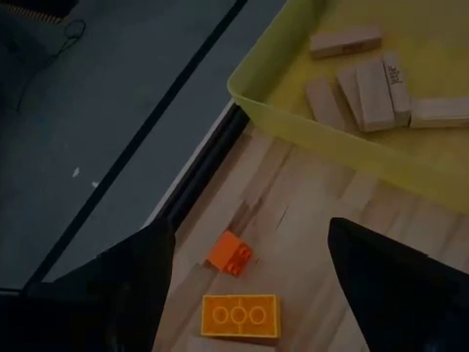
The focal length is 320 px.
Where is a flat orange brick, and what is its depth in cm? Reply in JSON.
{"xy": [241, 317], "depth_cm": 25.9}
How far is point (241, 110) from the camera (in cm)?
35.8
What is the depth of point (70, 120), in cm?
192.2
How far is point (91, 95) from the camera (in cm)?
195.8
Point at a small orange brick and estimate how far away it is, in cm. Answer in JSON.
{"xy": [231, 252], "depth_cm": 27.6}
